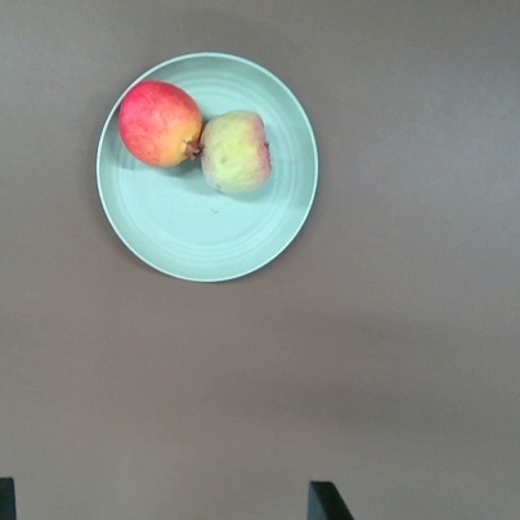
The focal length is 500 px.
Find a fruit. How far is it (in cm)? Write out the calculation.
Location: (160, 116)
Opposite edges: (153, 165), (166, 83)
Span in pixels = sqrt((166 - 153)^2 + (165 - 83)^2) = 83 px
True span: about 7.5 cm
Distance from the camera = focal length * true span / span in pixels = 500 * 7.5 / 83 = 45.2 cm
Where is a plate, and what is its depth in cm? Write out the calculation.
Location: (193, 232)
Opposite edges: (207, 53), (207, 281)
Span in pixels = 281 - 53 = 228 px
True span: about 22.7 cm
Distance from the camera = focal length * true span / span in pixels = 500 * 22.7 / 228 = 49.8 cm
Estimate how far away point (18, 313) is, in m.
0.57
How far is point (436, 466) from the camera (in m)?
0.61
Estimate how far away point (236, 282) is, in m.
0.56
